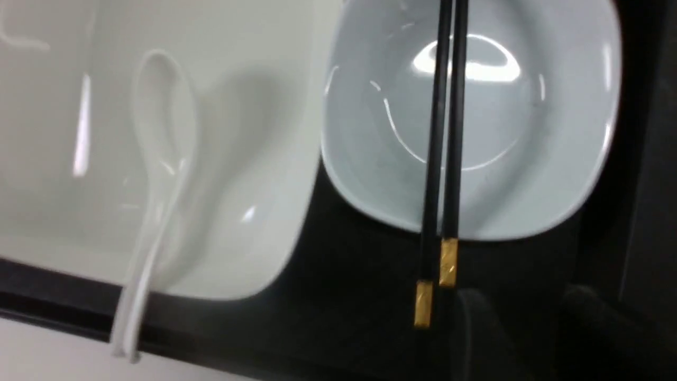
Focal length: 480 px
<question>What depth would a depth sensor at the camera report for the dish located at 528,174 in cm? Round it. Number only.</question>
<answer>21</answer>
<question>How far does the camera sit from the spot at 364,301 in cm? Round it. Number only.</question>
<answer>25</answer>
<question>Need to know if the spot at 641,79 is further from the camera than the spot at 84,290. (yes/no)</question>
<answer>No.</answer>
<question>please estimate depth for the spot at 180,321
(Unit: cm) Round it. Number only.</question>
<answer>27</answer>
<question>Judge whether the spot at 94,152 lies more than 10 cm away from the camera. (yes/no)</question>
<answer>Yes.</answer>
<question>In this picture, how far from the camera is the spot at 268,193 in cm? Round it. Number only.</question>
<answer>24</answer>
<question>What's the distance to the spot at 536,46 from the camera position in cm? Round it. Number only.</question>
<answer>22</answer>
